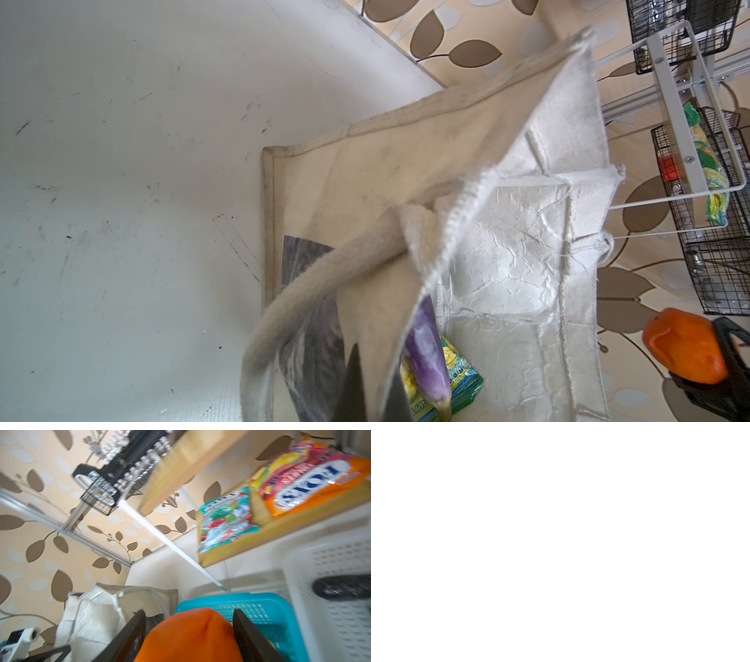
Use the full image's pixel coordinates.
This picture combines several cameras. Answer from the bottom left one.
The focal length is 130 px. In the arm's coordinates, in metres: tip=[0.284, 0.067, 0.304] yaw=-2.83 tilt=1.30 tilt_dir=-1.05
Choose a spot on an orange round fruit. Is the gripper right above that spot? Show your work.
Orange round fruit: pixel (188, 645)
Spot straight below the gripper: (188, 616)
Gap right in the picture: about 0.011 m
Gap up in the picture: about -0.017 m
Picture right, in the arm's axes = (cos(yaw), sin(yaw)) = (cos(-2.83), sin(-2.83)) = (-0.952, -0.307)
Picture up, in the arm's axes = (-sin(yaw), cos(yaw)) = (0.307, -0.952)
Move = gap right * picture right + gap up * picture up = 0.011 * (-0.952, -0.307) + (-0.017) * (0.307, -0.952) = (-0.016, 0.013) m
Goal = tip + move = (0.284, 0.067) + (-0.016, 0.013) = (0.268, 0.080) m
Distance to move = sqrt((-0.016)^2 + 0.013^2) = 0.021 m
Lined up (within 0.02 m)? 0.021 >= 0.02, so no
